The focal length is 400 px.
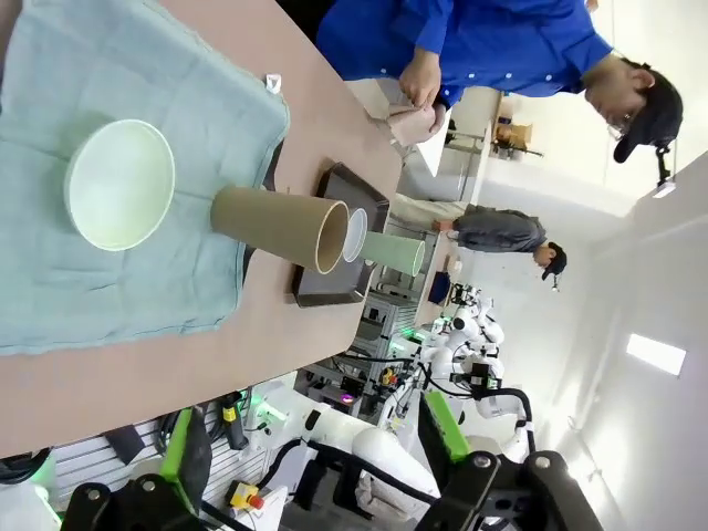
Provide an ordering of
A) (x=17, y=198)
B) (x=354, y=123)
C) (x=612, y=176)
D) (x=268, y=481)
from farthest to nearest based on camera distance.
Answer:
(x=612, y=176) → (x=268, y=481) → (x=354, y=123) → (x=17, y=198)

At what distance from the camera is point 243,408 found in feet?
3.242

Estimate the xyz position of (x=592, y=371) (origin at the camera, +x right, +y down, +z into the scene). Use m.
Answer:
(2.864, 1.133, 3.966)

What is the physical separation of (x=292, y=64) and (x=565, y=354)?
566.7cm

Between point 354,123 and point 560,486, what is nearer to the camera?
point 560,486

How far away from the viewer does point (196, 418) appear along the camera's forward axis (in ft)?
0.401

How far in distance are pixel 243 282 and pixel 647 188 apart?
4.688m

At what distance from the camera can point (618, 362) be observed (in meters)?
3.328

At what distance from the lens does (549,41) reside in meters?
0.624

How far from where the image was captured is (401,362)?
2.836 meters

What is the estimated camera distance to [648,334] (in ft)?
9.435

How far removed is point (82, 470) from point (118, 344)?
33.4cm

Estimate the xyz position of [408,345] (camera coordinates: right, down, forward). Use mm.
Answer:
(441, 505, 2759)

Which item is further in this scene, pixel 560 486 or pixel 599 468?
pixel 599 468

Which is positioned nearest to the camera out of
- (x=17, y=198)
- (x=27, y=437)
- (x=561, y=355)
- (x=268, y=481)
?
(x=17, y=198)

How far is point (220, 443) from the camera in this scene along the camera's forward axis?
92.4 centimetres

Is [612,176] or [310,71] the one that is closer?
[310,71]

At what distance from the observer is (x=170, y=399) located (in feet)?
1.676

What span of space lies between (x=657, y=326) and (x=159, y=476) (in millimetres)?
3865

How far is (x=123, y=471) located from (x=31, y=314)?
0.494m

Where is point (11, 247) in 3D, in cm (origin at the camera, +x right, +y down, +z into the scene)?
(-27.9, -2.2, 25.2)

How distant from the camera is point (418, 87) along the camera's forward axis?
0.708 m

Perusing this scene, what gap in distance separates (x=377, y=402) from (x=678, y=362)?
233.6 cm
